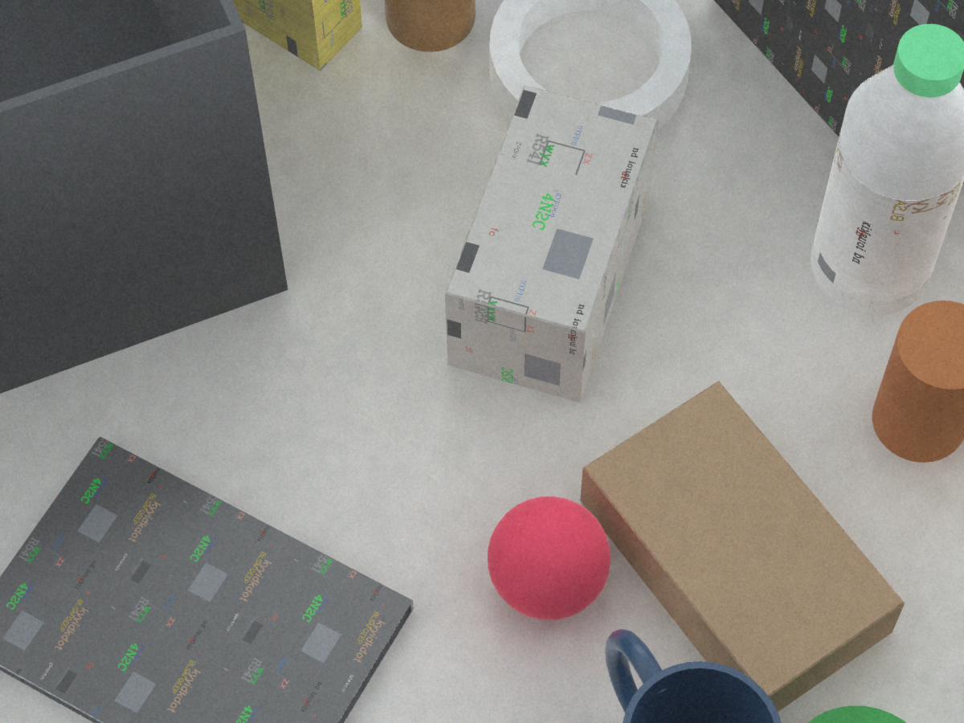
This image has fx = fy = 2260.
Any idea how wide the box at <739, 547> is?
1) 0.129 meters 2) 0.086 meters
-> 2
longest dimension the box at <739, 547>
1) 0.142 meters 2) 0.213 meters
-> 1
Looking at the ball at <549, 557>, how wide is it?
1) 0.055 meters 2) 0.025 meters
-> 1
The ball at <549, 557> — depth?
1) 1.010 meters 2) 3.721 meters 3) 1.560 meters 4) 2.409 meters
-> 1
